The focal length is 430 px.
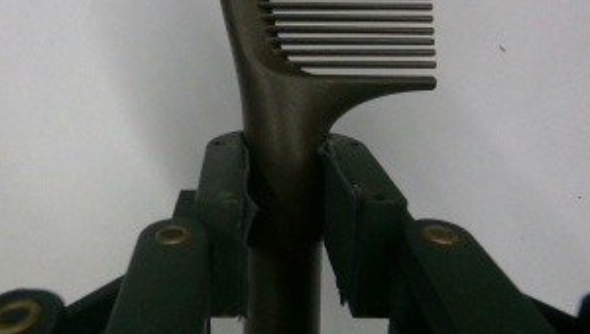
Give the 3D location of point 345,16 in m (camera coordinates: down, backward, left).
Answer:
(-0.028, -0.081, -0.009)

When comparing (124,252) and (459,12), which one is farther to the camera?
(459,12)

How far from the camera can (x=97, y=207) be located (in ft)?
0.47

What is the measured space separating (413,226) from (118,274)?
0.354 feet

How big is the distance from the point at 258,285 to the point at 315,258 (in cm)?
1.2

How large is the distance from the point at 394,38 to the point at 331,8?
0.01m

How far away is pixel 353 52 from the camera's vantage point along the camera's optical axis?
8.1 cm

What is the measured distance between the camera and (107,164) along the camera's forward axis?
0.483 feet

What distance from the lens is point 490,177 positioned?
0.17 m

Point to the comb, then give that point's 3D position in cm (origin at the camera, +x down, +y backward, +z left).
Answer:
(323,26), at (-2.6, -8.0, -0.5)

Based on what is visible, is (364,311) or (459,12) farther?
(459,12)

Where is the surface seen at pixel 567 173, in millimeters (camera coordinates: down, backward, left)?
(2, -176, -103)

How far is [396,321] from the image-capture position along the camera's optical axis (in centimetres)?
7.2

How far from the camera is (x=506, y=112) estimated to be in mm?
177

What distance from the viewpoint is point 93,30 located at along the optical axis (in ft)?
0.51

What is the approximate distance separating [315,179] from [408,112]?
99 mm

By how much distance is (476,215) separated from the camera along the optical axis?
16.7 cm

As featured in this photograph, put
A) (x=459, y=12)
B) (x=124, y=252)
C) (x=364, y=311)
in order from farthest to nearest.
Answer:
(x=459, y=12) → (x=124, y=252) → (x=364, y=311)
